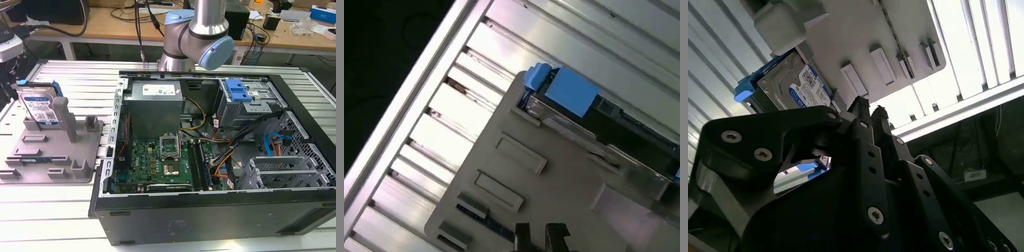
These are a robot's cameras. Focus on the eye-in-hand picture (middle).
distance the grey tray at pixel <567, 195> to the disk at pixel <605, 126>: 16.3 centimetres
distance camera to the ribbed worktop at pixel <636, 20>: 33.3 centimetres
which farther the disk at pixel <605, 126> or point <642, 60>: point <642, 60>
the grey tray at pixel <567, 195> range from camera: 32.3 centimetres
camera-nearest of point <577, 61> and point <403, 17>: point <577, 61>
